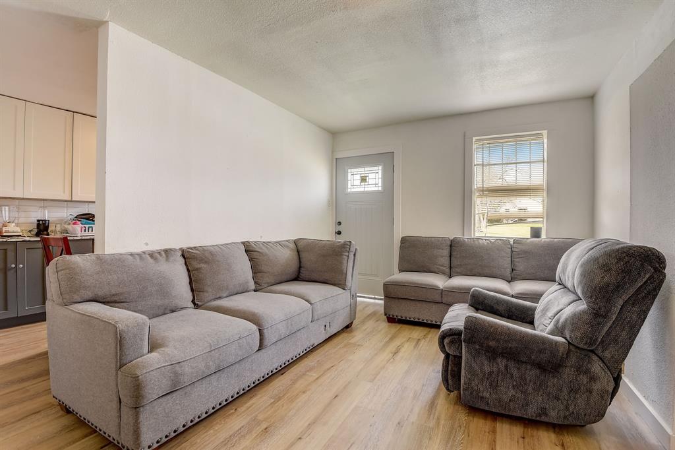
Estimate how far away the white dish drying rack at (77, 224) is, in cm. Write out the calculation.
Edge pixels: (63, 224), (95, 224)
Physical span: about 37.6 cm
Span in pixels = 95 - 63 = 32 px
Focal length: about 320 px
Distance = focal length * physical span / span in pixels = 320 * 37.6 / 32 = 376.0 cm
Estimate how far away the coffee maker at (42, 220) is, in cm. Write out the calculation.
Edge pixels: (43, 206), (42, 236)
Physical span: about 35.6 cm
Span in pixels = sqrt((43 - 42)^2 + (236 - 206)^2) = 30 px
Distance = focal length * physical span / span in pixels = 320 * 35.6 / 30 = 379.7 cm
